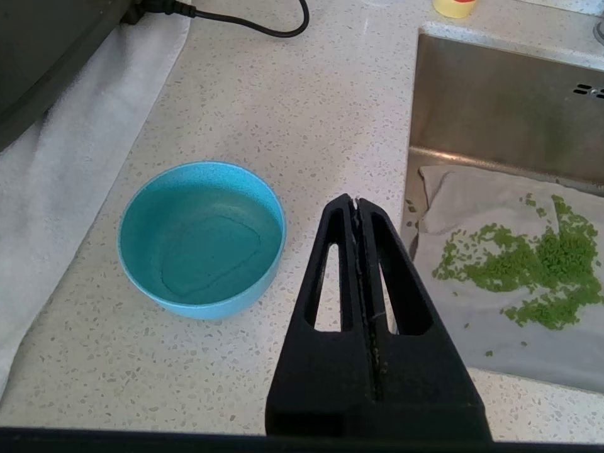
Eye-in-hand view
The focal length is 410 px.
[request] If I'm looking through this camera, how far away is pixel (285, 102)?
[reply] 406 mm
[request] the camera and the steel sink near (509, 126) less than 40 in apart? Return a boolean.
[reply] true
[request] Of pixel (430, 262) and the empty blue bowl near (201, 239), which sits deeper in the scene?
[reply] pixel (430, 262)
